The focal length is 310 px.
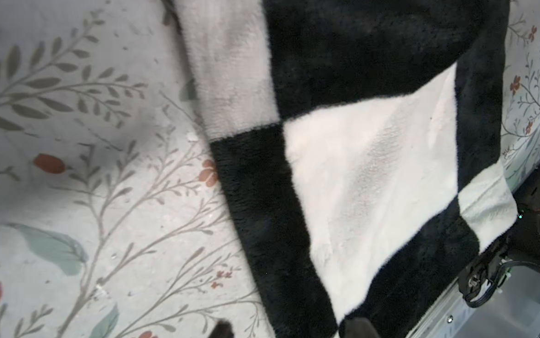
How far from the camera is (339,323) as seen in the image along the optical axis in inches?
8.59

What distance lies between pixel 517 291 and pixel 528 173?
228 mm

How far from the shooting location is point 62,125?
11.3 cm

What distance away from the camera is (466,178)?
0.849ft

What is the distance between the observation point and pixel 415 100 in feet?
0.64

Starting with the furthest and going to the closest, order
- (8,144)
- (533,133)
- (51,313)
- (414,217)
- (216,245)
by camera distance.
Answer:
(533,133) → (414,217) → (216,245) → (51,313) → (8,144)

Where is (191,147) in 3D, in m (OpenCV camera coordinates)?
(-0.035, -0.009, 0.139)

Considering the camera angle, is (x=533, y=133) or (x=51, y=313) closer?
(x=51, y=313)

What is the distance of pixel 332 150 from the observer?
0.17m

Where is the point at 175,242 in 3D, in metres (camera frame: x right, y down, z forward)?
(-0.044, 0.032, 0.148)

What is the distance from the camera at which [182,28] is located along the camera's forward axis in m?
0.12

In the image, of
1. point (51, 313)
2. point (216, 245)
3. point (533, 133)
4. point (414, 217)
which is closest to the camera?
point (51, 313)

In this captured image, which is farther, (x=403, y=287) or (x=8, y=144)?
(x=403, y=287)

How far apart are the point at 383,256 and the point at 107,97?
203 mm

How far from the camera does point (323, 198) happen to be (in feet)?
0.58

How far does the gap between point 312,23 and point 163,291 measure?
0.438 ft

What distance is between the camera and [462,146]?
0.803 feet

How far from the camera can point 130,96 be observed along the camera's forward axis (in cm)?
12.1

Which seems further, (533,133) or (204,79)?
(533,133)

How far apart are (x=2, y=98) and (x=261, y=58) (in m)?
0.09

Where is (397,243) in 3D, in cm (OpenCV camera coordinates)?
(9.8, 5.4, 23.3)

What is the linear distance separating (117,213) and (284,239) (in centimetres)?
8.2

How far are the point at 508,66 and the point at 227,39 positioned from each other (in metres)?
0.28
